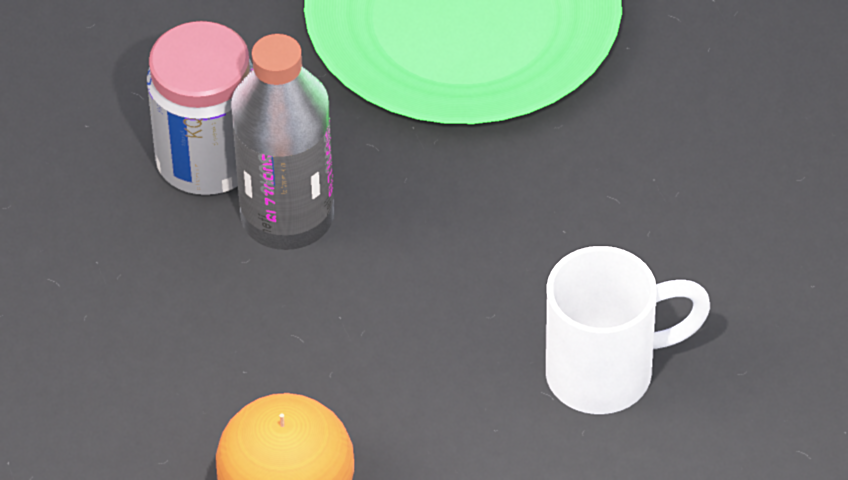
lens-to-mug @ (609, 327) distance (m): 2.37
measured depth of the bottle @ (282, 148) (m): 2.34
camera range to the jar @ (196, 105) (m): 2.37
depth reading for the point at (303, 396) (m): 2.27
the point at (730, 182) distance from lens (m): 2.45
